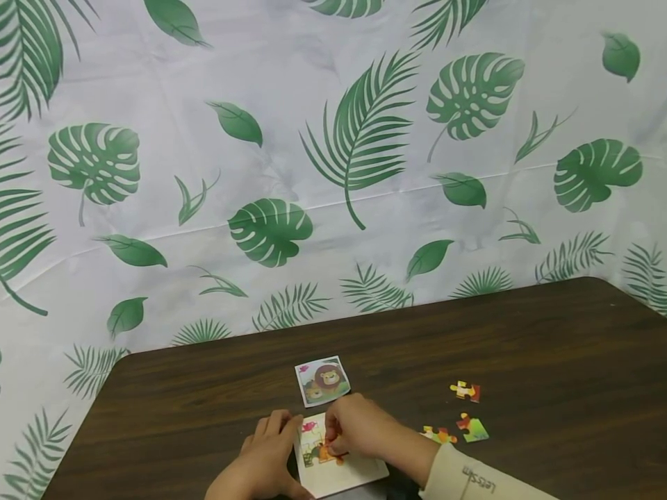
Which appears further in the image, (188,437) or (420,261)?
(420,261)

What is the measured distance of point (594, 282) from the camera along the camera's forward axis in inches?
28.84

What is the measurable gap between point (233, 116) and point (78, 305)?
1.455ft

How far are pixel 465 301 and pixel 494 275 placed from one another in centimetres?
8.4

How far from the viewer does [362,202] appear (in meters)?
0.60

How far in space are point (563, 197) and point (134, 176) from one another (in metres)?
0.77

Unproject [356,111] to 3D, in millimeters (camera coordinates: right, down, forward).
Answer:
(36, -240, 522)

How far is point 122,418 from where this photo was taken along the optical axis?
50.9cm

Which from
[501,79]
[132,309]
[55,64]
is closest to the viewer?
[55,64]

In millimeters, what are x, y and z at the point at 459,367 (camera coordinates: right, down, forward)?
(204, 212, 552)

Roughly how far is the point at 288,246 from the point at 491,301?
1.450ft

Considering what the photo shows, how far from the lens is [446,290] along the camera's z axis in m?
0.71

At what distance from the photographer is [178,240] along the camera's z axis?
0.57 meters

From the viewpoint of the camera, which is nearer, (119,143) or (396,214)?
(119,143)

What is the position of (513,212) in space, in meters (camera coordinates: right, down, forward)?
(0.344, -0.081, 0.658)

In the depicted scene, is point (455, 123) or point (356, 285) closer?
point (455, 123)

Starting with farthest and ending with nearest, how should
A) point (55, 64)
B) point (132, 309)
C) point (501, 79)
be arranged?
point (132, 309), point (501, 79), point (55, 64)

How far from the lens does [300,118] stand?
511 mm

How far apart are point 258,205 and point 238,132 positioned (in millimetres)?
133

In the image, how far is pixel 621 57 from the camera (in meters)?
0.55

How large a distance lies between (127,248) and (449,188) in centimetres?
58.4

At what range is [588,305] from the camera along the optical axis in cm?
66.5

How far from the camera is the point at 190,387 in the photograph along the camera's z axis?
22.38 inches
